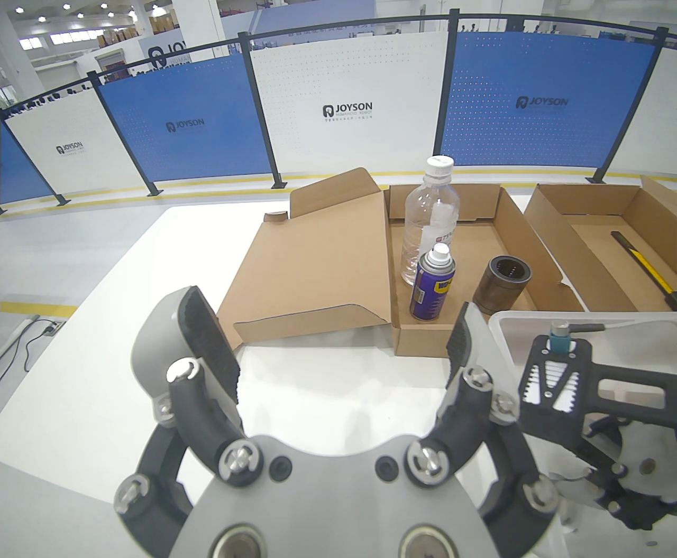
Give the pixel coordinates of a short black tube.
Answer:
(502, 285)

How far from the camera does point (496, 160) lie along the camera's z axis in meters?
2.155

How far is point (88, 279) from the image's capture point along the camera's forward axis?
6.030ft

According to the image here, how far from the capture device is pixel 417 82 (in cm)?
183.3

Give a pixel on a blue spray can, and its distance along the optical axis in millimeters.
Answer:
(432, 285), 302 millimeters

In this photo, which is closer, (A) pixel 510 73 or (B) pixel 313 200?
(B) pixel 313 200

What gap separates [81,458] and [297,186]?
8.197 feet

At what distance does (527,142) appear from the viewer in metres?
2.010

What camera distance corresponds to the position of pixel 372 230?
0.411 metres

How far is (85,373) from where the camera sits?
0.356 meters

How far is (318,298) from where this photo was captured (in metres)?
0.352

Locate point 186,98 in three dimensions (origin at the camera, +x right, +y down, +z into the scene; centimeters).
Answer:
(-128.0, -166.8, 210.1)

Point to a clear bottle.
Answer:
(432,222)

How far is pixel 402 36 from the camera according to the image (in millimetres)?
1646

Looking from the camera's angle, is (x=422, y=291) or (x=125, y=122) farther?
(x=125, y=122)

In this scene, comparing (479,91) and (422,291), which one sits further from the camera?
(479,91)

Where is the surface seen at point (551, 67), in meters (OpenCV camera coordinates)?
(1.548, -1.579, 1.603)

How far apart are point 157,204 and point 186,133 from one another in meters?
0.781

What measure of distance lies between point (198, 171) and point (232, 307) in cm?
286.6

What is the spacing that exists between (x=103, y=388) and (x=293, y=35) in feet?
8.261
